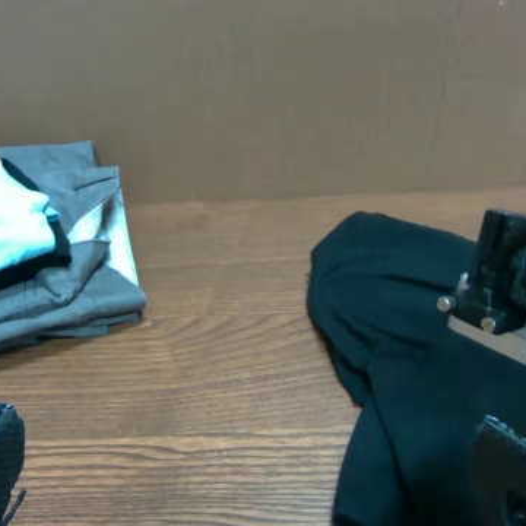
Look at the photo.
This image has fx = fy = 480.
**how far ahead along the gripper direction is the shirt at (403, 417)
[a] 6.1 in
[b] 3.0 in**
[a] 6.1 in

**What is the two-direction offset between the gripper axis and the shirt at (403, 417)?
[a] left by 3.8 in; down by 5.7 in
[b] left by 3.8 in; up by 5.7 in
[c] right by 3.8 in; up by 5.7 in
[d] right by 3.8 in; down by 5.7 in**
[d] right by 3.8 in; down by 5.7 in

